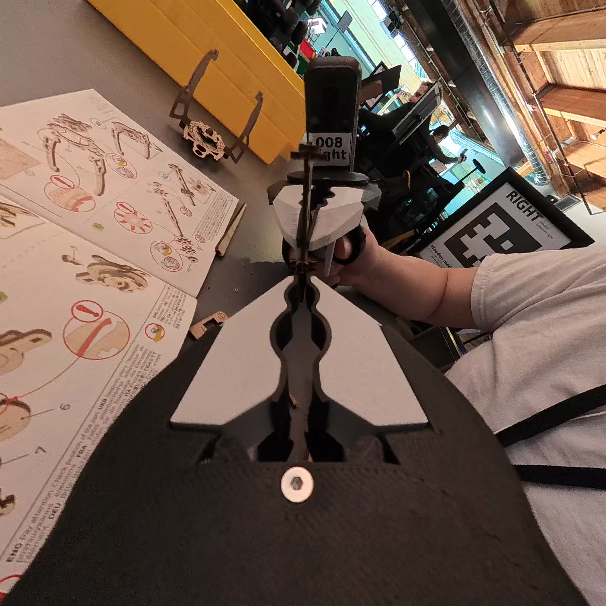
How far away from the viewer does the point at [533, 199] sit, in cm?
63.9 centimeters

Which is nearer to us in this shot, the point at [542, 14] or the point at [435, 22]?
The point at [542, 14]

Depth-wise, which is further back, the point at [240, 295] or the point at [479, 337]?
The point at [479, 337]

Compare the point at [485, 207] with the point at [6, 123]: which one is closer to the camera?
The point at [6, 123]

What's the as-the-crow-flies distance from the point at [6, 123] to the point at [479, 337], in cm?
217.7 centimeters

